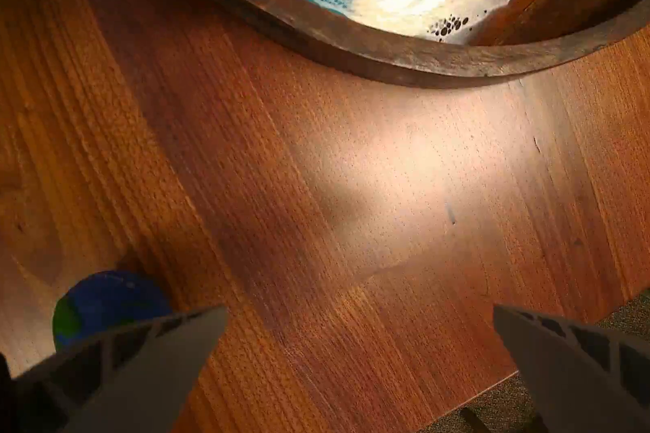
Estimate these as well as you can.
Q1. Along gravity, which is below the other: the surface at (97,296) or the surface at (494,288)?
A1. The surface at (494,288)

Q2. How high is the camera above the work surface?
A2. 24.6 centimetres

